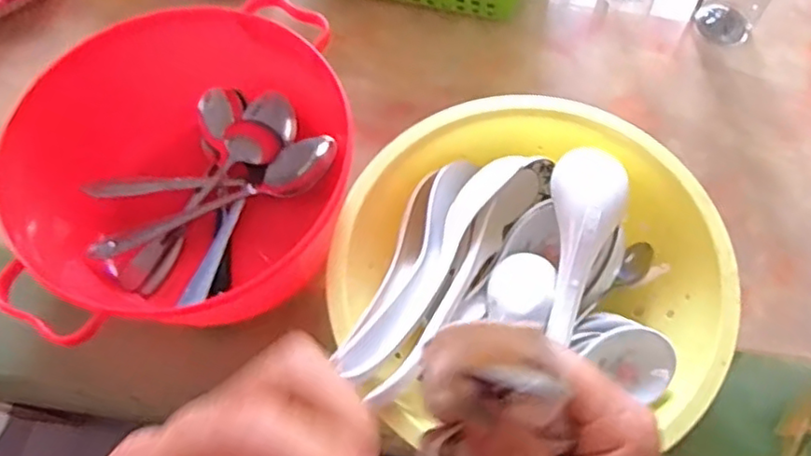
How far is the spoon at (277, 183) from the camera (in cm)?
46.2
